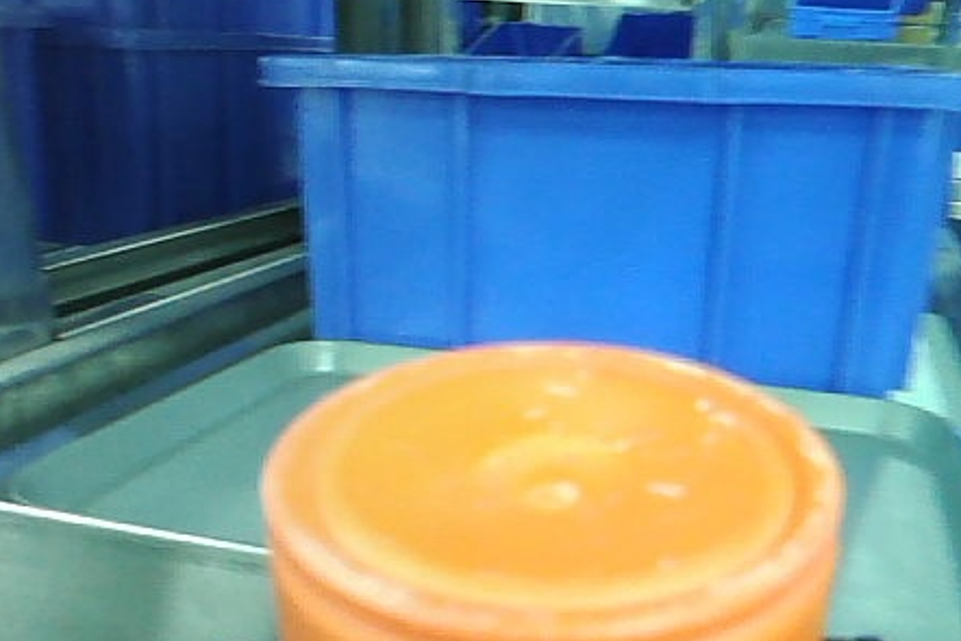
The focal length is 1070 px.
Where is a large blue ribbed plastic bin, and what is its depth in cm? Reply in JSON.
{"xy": [740, 218], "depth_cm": 53.6}
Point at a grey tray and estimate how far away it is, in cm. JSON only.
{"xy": [922, 576], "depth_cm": 39.6}
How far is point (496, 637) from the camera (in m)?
0.070
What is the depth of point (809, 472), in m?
0.085
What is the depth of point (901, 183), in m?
0.511
